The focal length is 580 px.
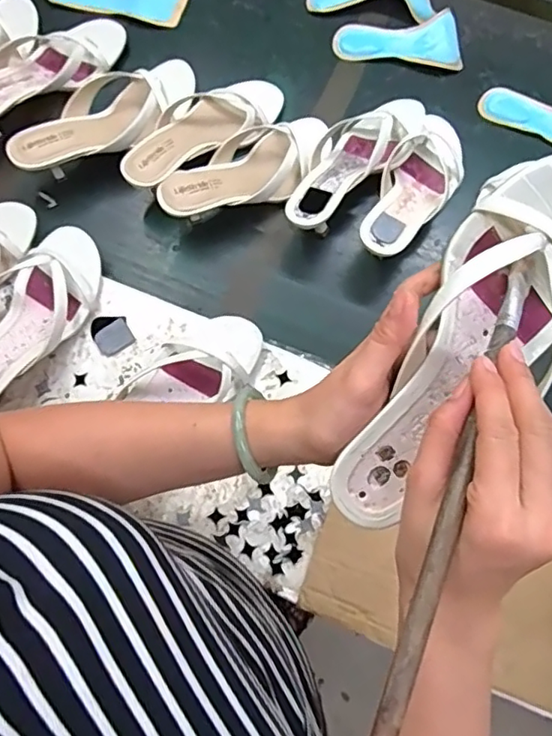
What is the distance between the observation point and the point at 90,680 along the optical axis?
234 millimetres

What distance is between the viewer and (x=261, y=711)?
0.921ft

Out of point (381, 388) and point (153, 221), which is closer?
point (381, 388)

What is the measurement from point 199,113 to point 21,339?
1.171 ft

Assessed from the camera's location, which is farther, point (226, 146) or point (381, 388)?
point (226, 146)

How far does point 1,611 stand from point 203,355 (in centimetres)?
37.7

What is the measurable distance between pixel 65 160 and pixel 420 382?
0.537 metres

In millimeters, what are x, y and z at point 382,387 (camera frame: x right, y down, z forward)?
(59, 11, 318)

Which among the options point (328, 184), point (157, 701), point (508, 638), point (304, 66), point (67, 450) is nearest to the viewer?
point (157, 701)

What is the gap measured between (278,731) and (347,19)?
838 millimetres

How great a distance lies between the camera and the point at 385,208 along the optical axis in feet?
2.141

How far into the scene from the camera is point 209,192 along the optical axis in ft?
2.122

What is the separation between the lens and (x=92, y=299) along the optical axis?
2.103ft

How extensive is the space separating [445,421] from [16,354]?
466 mm

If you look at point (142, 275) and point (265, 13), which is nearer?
point (142, 275)

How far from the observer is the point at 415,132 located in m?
0.694

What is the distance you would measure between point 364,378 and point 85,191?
0.540 m

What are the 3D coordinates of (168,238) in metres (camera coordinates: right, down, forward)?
(-0.132, -0.160, 0.706)

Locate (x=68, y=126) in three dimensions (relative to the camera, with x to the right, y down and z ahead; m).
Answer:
(-0.245, -0.286, 0.671)

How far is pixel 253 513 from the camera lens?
0.604 metres

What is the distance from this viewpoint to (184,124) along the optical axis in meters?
0.707

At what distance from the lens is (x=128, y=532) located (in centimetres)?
28.8

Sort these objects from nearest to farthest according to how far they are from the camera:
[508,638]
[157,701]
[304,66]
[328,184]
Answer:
[157,701]
[508,638]
[328,184]
[304,66]
